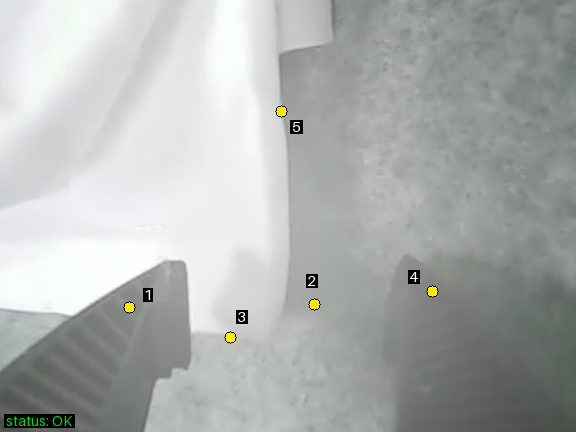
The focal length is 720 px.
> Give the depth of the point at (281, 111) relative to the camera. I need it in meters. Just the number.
0.154
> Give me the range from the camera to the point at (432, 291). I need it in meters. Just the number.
0.122
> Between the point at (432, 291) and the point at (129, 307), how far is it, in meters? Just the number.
0.050
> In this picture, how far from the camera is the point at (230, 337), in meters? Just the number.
0.160
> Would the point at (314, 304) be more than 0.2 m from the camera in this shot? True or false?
false
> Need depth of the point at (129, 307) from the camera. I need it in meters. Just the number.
0.121
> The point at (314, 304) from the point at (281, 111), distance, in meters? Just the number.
0.041
